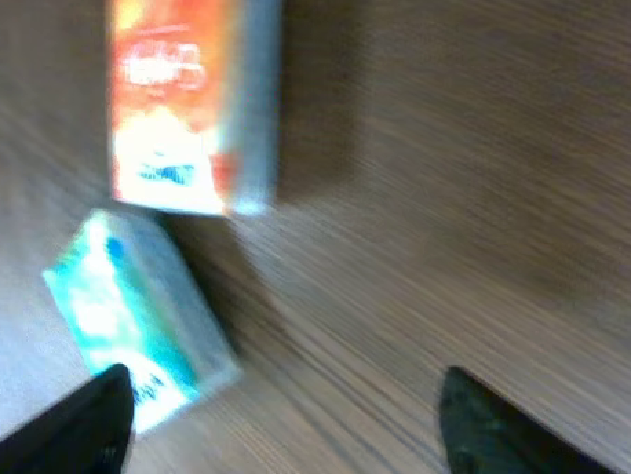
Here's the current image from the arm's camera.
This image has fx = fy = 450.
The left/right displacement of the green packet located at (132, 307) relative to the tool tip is 5.1 centimeters left.
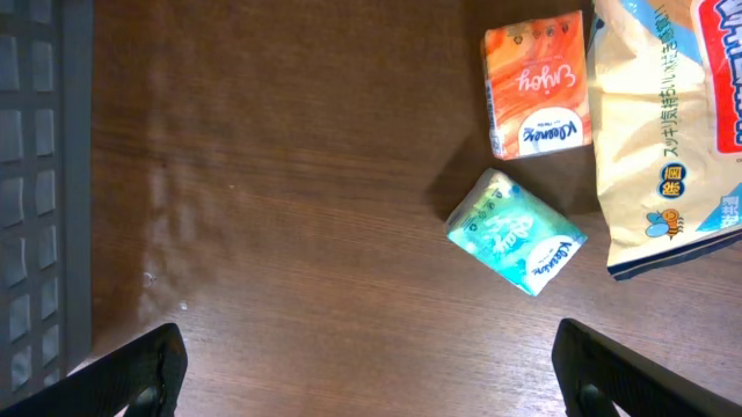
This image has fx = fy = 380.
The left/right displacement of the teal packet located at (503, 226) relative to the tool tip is 8.2 centimeters right.
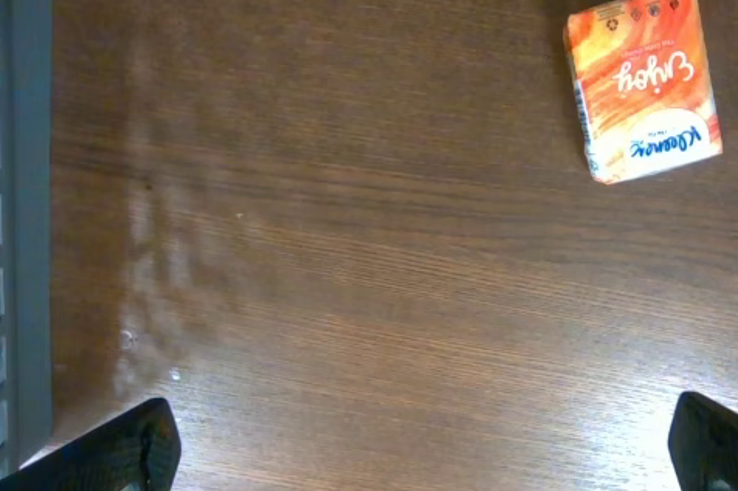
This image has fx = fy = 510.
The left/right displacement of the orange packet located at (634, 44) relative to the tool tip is 8.8 centimeters right.
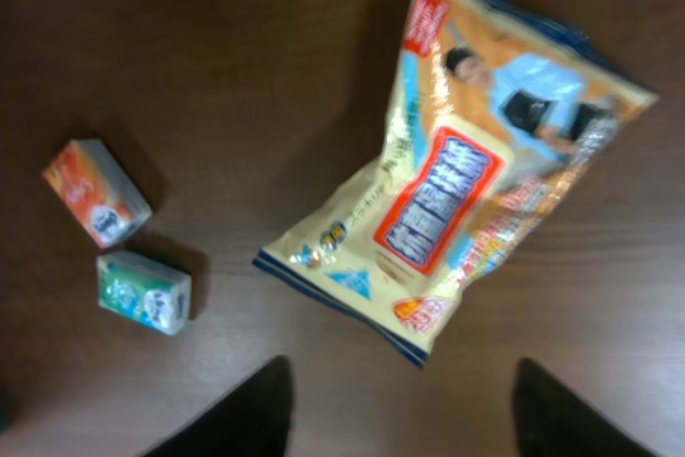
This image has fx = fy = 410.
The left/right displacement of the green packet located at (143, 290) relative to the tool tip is 21.3 centimeters left.
